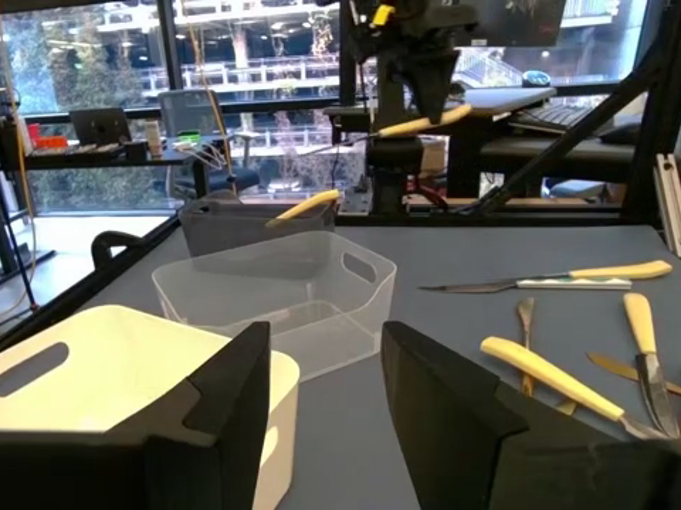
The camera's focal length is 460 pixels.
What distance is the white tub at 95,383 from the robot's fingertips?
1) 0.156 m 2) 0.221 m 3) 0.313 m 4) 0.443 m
3
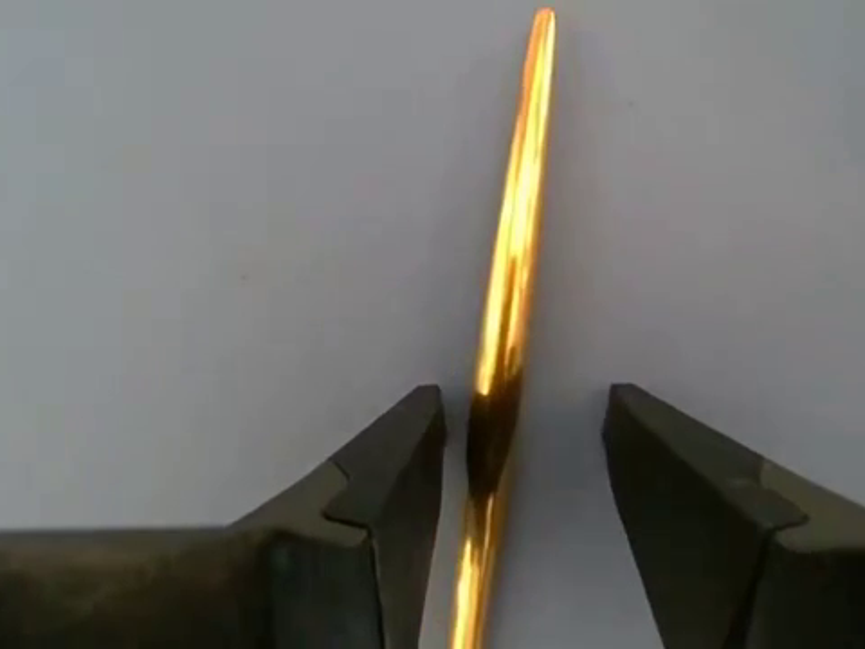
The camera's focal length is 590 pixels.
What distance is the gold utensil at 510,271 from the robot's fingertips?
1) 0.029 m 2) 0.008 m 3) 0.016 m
1
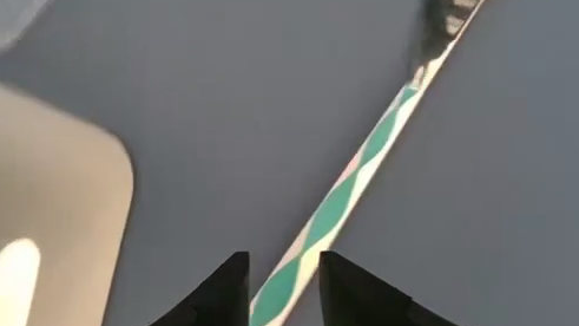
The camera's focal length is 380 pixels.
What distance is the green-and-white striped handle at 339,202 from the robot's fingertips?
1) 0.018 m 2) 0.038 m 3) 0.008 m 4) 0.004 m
2
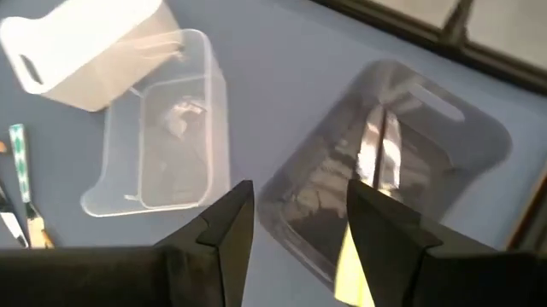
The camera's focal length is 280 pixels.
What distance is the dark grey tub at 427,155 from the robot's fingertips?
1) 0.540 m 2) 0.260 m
2
